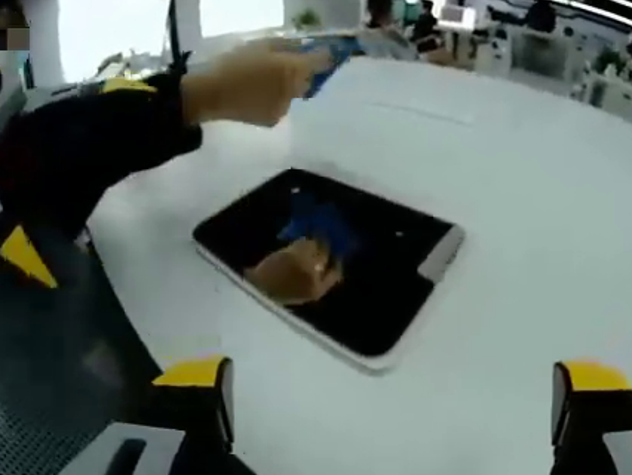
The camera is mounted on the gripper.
depth of the spot at pixel (453, 211) ... 12 inches.
depth of the spot at pixel (419, 312) ... 8 inches.
depth of the spot at pixel (223, 39) ... 165 inches.
depth of the spot at pixel (611, 232) ... 9 inches.
depth of the spot at pixel (580, 333) ... 7 inches.
depth of the spot at pixel (631, 213) ... 10 inches.
